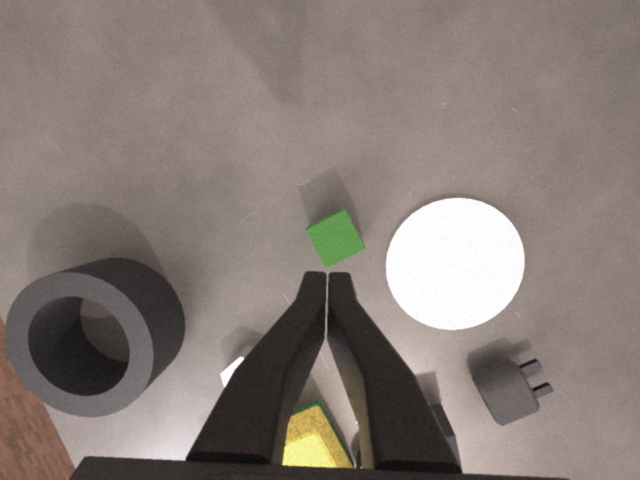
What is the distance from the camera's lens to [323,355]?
27.5 centimetres

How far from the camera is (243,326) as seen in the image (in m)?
0.276

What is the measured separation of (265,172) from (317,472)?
0.217 meters

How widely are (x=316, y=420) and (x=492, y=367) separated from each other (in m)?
0.143

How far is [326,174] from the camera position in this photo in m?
0.251

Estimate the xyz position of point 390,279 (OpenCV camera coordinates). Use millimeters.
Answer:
(55, 31, 257)

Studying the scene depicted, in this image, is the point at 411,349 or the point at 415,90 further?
the point at 411,349

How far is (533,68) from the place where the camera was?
0.757 feet

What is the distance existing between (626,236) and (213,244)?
31.4 centimetres

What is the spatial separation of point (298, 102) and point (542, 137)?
0.179m

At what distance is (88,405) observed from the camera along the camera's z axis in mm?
242

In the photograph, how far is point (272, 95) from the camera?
0.803ft

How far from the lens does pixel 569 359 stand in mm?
262

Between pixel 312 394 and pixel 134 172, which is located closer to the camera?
pixel 134 172

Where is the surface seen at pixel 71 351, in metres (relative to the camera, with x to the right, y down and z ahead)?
(-0.203, 0.091, 0.269)

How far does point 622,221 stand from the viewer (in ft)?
0.797

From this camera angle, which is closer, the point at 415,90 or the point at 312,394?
the point at 415,90
